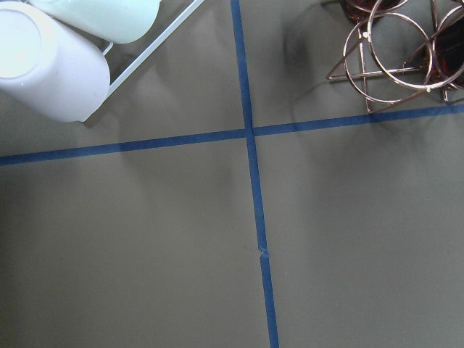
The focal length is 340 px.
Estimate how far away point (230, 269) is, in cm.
37.9
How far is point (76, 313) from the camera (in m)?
0.38
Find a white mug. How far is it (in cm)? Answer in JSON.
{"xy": [54, 70], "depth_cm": 23.1}
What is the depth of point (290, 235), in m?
0.38
